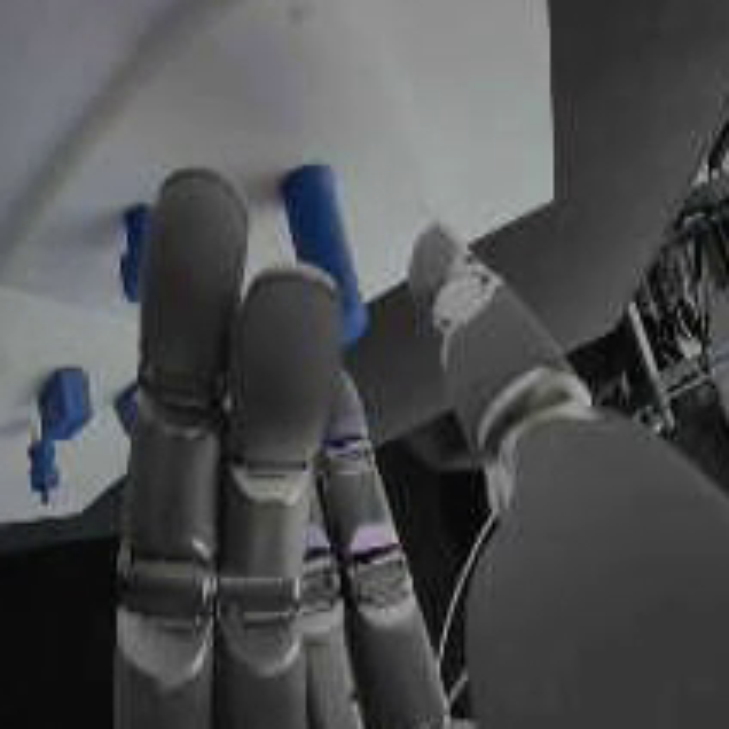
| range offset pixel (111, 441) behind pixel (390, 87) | 13.2 cm |
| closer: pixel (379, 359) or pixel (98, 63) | pixel (98, 63) |
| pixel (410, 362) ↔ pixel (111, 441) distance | 22.7 cm |
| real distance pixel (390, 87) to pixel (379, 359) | 22.6 cm |
